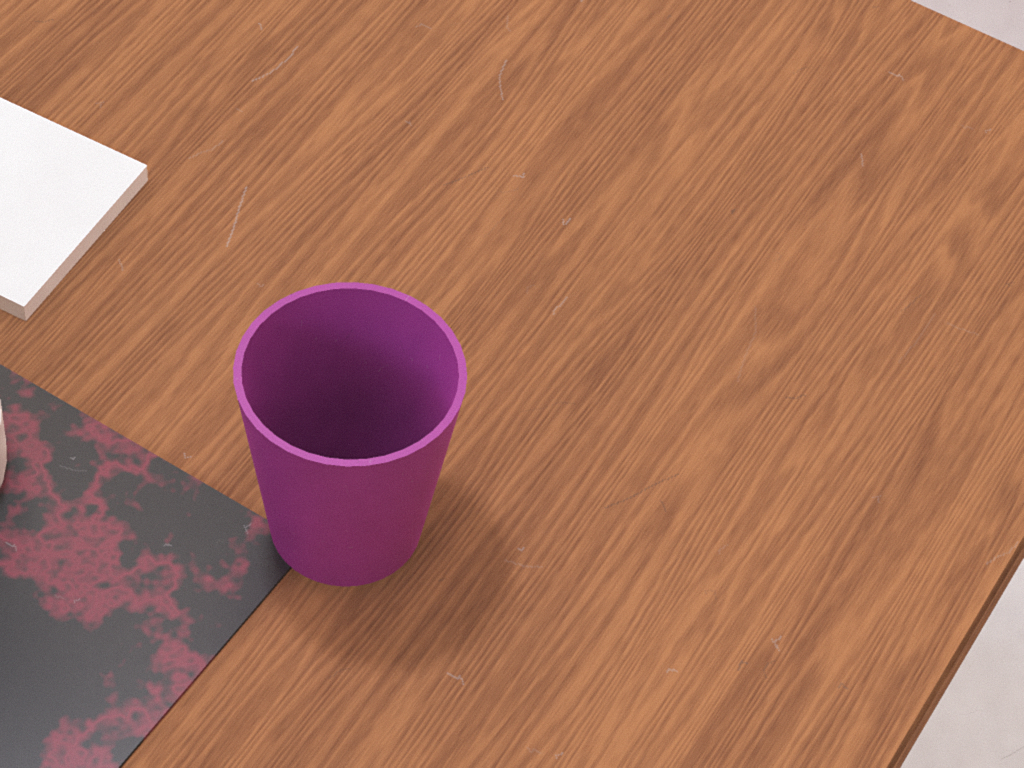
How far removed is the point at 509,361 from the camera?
112.1cm

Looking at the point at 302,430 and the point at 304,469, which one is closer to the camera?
the point at 304,469

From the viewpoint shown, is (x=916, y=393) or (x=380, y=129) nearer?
(x=916, y=393)

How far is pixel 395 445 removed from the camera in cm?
106.1

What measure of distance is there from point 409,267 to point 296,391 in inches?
5.08

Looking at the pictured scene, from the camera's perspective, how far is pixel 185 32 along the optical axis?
1226 millimetres

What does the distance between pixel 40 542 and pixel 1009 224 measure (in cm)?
44.8

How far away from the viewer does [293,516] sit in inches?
39.61

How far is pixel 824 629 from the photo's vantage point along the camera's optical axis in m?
1.050

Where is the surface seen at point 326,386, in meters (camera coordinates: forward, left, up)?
(1.045, 0.072, -0.001)

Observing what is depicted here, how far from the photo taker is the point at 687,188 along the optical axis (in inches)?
46.76

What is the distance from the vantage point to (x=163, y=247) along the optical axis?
114.7 centimetres

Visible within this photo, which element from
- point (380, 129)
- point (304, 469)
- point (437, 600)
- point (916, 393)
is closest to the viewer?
point (304, 469)

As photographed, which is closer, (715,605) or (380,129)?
(715,605)

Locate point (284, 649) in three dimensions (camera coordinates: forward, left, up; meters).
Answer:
(1.028, 0.087, -0.102)

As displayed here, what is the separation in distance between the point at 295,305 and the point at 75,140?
0.208 meters

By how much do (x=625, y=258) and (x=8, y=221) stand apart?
0.264 metres

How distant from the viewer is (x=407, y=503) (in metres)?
1.001

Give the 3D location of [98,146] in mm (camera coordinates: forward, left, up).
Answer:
(1167, 180, 103)

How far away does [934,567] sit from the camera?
1071mm

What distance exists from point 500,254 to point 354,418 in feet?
0.436

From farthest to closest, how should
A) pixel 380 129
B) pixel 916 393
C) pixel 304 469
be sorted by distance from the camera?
pixel 380 129 → pixel 916 393 → pixel 304 469

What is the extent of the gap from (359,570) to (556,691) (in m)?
0.089
